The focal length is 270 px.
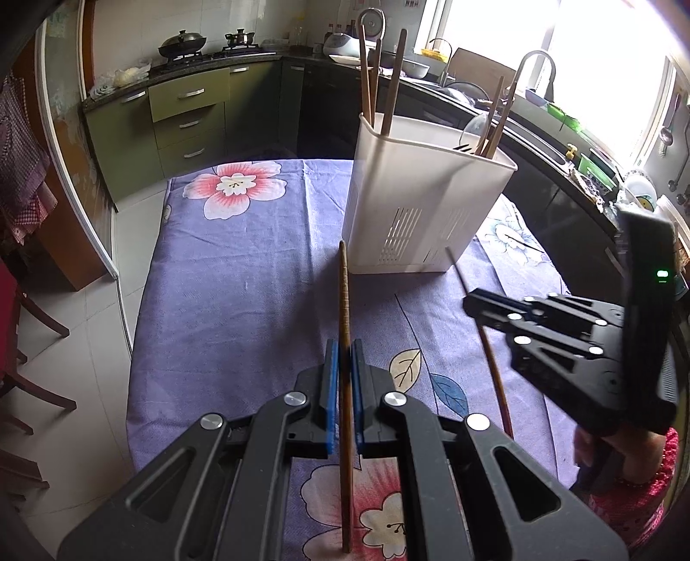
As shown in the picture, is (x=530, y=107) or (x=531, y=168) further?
(x=530, y=107)

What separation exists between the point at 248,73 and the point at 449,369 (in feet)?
5.89

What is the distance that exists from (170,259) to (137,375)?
141mm

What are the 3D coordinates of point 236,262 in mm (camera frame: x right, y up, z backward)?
(-116, 22, -276)

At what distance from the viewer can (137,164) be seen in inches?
45.00

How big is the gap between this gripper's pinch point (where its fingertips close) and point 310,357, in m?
0.10

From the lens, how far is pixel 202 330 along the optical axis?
0.22 metres

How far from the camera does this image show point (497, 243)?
0.37 m

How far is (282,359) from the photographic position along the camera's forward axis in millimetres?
220

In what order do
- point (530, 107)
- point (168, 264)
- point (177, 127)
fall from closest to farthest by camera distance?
point (168, 264) → point (530, 107) → point (177, 127)

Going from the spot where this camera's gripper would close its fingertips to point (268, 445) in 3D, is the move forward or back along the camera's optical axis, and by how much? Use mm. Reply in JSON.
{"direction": "back", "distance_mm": 72}

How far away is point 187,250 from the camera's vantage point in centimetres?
27.6

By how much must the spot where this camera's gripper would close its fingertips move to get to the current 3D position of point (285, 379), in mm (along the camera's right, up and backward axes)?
(-48, -47, -79)

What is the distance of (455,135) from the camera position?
0.21 m

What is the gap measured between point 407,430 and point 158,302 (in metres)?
0.27

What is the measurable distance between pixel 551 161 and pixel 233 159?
1.86m

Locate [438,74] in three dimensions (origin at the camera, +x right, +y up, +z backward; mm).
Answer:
(549, 1197, -1096)

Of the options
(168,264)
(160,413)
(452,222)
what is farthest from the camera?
(168,264)

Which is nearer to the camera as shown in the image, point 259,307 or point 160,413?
point 160,413

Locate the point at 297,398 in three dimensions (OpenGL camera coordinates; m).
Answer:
(-0.015, -0.037, -0.079)

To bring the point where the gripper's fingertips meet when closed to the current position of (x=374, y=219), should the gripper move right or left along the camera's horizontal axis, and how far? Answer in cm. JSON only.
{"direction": "right", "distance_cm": 2.7}

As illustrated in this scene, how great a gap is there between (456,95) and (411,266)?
1102mm

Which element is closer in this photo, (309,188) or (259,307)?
(259,307)

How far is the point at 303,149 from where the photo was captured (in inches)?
61.53

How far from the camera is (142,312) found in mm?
226

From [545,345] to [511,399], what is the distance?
6.22 inches

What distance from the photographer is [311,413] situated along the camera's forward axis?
77 mm
